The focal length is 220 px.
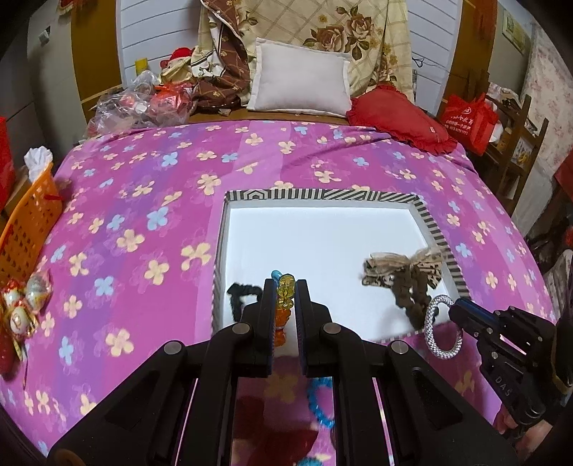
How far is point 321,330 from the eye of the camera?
0.079 metres

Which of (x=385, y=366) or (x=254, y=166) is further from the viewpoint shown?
(x=254, y=166)

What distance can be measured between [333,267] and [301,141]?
0.331 meters

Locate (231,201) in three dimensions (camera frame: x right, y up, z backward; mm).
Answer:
(-79, 50, -326)

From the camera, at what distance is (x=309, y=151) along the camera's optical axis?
43.7cm

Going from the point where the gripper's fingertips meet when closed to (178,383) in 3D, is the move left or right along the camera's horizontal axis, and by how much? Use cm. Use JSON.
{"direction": "left", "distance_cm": 3.5}

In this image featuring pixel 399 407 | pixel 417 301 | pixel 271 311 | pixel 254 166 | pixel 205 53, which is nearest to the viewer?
pixel 399 407

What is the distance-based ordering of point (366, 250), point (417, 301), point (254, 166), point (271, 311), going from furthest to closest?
point (254, 166), point (366, 250), point (417, 301), point (271, 311)

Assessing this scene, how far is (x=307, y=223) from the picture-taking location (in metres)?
0.328

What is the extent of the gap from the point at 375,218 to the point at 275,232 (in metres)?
0.170

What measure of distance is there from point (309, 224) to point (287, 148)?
0.214 meters

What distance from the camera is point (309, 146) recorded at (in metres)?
0.450

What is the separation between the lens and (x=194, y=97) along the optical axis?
671mm

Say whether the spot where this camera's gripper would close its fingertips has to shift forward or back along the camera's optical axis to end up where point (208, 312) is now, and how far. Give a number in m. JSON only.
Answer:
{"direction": "forward", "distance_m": 0.104}

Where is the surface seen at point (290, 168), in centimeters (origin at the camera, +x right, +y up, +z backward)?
(1.4, 12.8, -41.3)

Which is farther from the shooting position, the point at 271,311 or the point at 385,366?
the point at 271,311

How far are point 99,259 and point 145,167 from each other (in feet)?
0.812

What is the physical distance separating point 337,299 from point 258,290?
0.315 ft

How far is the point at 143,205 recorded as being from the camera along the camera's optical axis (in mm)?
338

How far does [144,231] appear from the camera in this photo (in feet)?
0.983

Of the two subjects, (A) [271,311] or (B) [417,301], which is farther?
(B) [417,301]

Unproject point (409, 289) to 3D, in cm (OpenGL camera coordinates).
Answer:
(16.5, -7.1, -24.9)

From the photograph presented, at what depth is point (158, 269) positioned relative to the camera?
0.263 meters

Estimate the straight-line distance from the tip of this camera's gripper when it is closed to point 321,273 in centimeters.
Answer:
15.5

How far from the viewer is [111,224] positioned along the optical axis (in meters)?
0.304

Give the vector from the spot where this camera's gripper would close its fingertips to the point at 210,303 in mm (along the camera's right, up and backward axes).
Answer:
(-85, -46, -112)

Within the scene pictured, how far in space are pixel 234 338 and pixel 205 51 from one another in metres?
1.014
